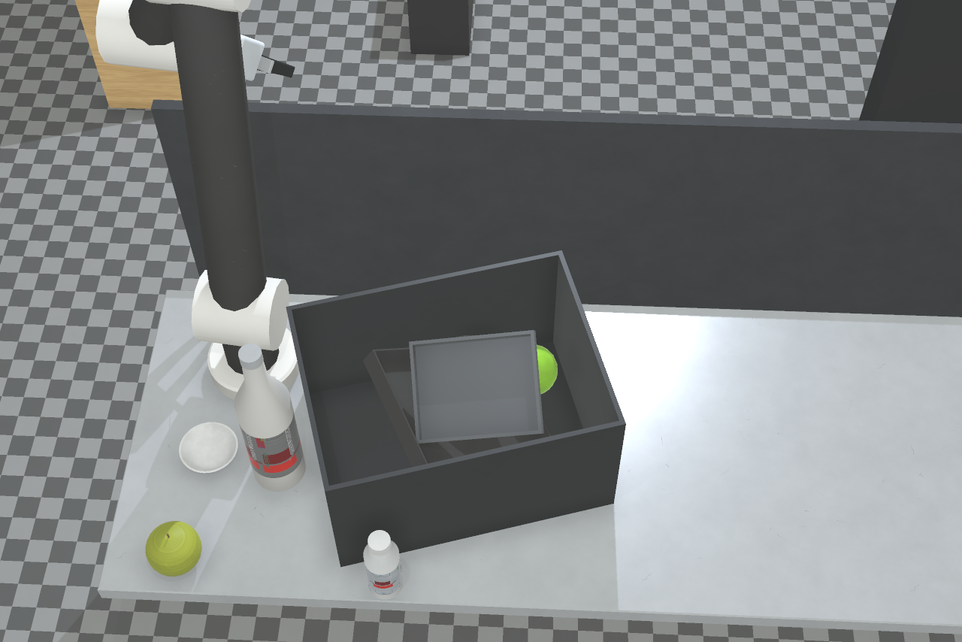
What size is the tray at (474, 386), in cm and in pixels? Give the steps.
Physical size ≈ 17.4 cm
Edges: (413, 391), (539, 381)
Apparent size = √((539 − 413)² + (391 − 381)²) = 126 px
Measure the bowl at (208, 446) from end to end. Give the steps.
Physical size ≈ 8.4 cm
Edges: (188, 467), (229, 427)
Apparent size = √((229 − 188)² + (467 − 427)²) = 57 px
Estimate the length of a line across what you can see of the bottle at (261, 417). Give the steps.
Physical size ≈ 7.3 cm
Edges: (239, 423), (292, 410)
Apparent size = √((292 − 239)² + (423 − 410)²) = 55 px
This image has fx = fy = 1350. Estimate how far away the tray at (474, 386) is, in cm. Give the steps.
Distance = focal length × physical size ÷ apparent size = 1350 × 17.4 ÷ 126 = 186.4 cm
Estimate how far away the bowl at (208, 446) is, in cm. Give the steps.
Distance = focal length × physical size ÷ apparent size = 1350 × 8.4 ÷ 57 = 198.9 cm
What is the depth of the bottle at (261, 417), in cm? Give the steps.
Distance = focal length × physical size ÷ apparent size = 1350 × 7.3 ÷ 55 = 179.2 cm
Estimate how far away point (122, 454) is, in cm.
283.1
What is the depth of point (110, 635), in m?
2.597
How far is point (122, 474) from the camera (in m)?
2.802
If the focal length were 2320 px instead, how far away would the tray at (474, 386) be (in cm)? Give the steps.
Distance = focal length × physical size ÷ apparent size = 2320 × 17.4 ÷ 126 = 320.4 cm
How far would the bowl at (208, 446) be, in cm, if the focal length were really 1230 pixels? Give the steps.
Distance = focal length × physical size ÷ apparent size = 1230 × 8.4 ÷ 57 = 181.3 cm
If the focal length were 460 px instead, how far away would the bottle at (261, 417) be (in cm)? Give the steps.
Distance = focal length × physical size ÷ apparent size = 460 × 7.3 ÷ 55 = 61.1 cm
